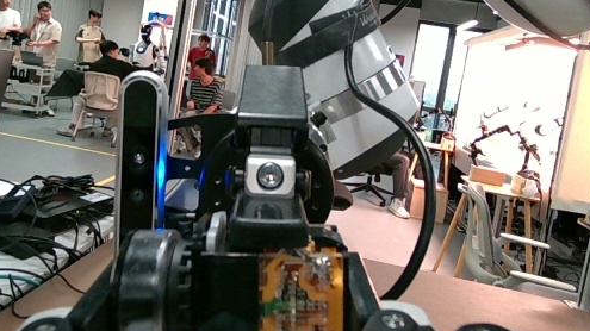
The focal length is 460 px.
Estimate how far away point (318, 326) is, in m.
0.125
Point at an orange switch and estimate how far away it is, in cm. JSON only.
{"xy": [298, 303], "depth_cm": 12.7}
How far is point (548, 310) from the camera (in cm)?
118.4
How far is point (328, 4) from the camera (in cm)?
40.4
